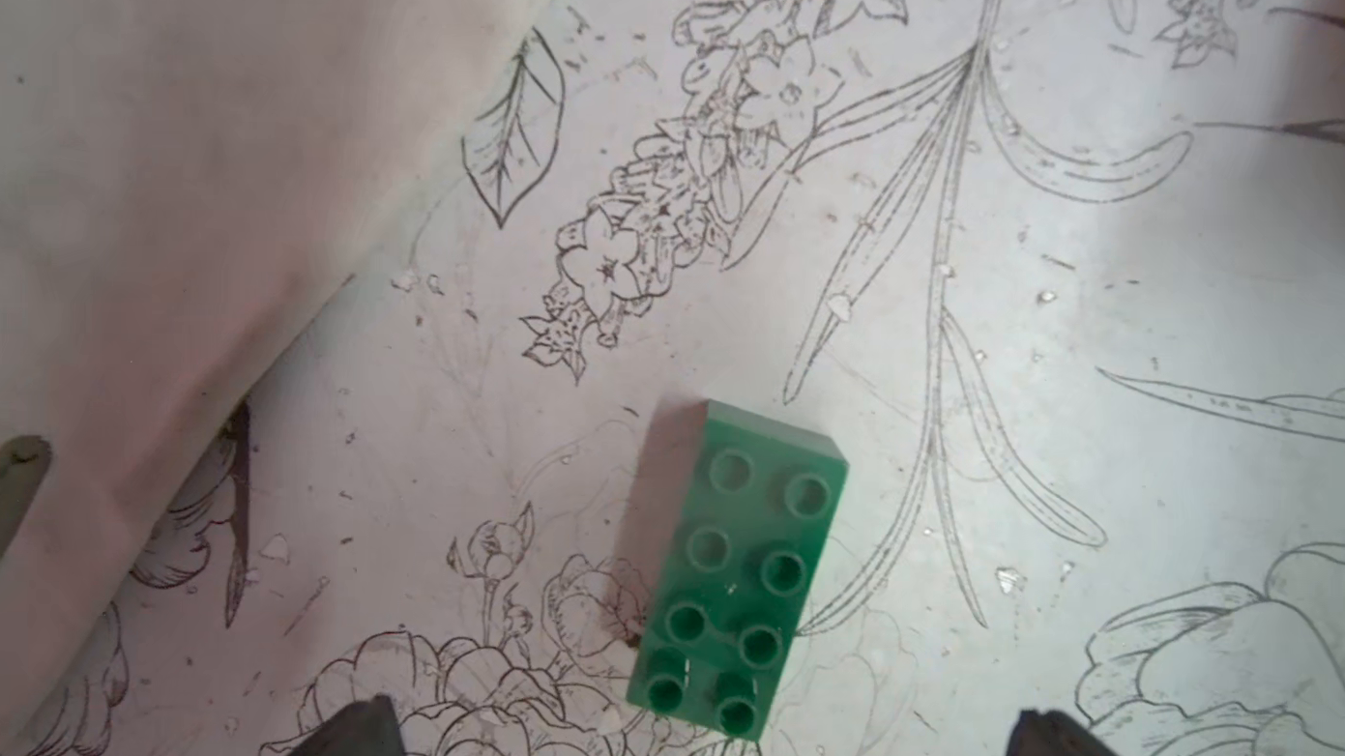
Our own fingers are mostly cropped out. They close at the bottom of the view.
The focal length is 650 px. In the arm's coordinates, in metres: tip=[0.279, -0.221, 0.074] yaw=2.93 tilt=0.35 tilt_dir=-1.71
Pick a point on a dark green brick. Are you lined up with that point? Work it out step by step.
Dark green brick: at (741, 572)
Going straight down, the gripper lands at: (716, 605)
Error right in the picture ≈ 0.006 m
Error up in the picture ≈ 0.006 m
Picture right, in the arm's axes = (cos(yaw), sin(yaw)) = (cos(2.93), sin(2.93)) = (-0.978, 0.210)
Picture up, in the arm's axes = (-sin(yaw), cos(yaw)) = (-0.210, -0.978)
Move = error right × picture right + error up × picture up = 0.006 × (-0.978, 0.210) + 0.006 × (-0.210, -0.978) = (-0.007, -0.005) m
Target = tip + move = (0.279, -0.221) + (-0.007, -0.005) = (0.272, -0.226) m
Length of the move = √((-0.007)² + (-0.005)²) = 0.009 m
Lined up (within 0.02 m)? 0.009 < 0.02, so yes
